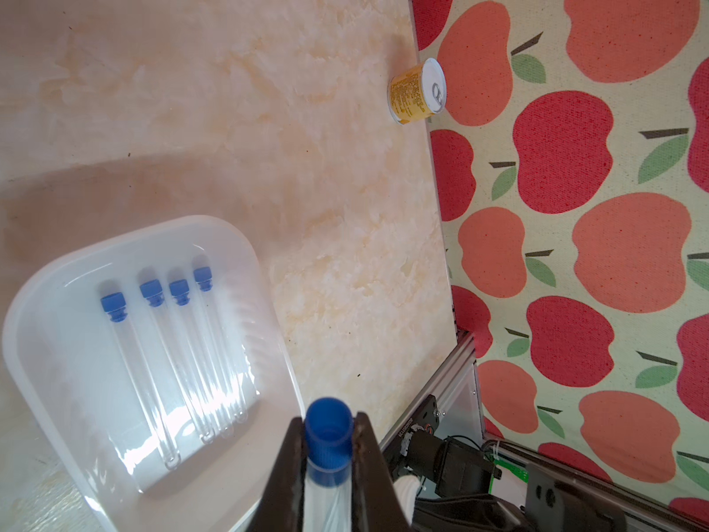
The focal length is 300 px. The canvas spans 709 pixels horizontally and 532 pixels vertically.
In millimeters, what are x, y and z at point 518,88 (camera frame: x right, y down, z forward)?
(282, -292, 552)

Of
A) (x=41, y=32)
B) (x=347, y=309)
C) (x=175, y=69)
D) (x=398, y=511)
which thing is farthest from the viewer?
(x=347, y=309)

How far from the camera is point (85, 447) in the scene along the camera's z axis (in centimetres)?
21.5

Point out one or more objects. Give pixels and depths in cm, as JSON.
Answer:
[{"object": "white tray", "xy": [22, 299], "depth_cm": 14.5}]

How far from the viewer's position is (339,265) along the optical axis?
423 mm

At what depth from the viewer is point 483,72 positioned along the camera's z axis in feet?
1.885

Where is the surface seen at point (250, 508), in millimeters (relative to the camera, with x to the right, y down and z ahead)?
(-96, 207, 266)

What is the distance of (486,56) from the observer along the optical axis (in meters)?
0.564

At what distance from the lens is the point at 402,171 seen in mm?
530

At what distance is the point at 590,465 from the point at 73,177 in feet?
3.244

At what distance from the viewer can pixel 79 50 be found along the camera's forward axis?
204 millimetres

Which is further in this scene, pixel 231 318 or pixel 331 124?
pixel 331 124

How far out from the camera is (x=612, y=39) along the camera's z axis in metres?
0.467

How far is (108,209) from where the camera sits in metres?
0.222

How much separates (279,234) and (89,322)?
0.641 feet

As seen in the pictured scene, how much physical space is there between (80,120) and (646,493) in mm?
1034

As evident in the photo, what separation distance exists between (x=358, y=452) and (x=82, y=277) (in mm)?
251

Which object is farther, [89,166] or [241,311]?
[241,311]
